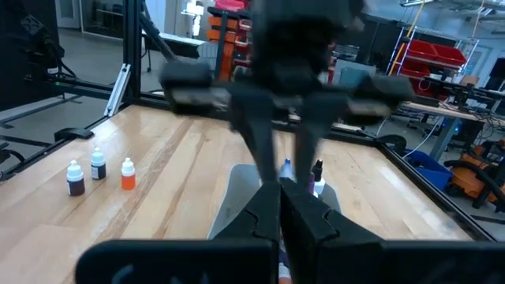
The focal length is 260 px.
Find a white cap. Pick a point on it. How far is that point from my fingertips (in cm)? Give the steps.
Where the fingertips would meet: at (278, 187), depth ≈ 10.9 cm
White cap: at (74, 170), depth ≈ 33.3 cm
Ahead = object depth - fingertip depth = 33.3 - 10.9 = 22.4 cm
Right of the fingertips ≈ -24.6 cm
Down from the fingertips ≈ 1.7 cm
Straight-line distance = sqrt(ahead^2 + right^2 + down^2) = sqrt(22.4^2 + (-24.6)^2 + 1.7^2) = 33.3 cm
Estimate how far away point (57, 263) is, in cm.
25.5
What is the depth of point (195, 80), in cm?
17.5
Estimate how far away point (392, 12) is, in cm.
412.8
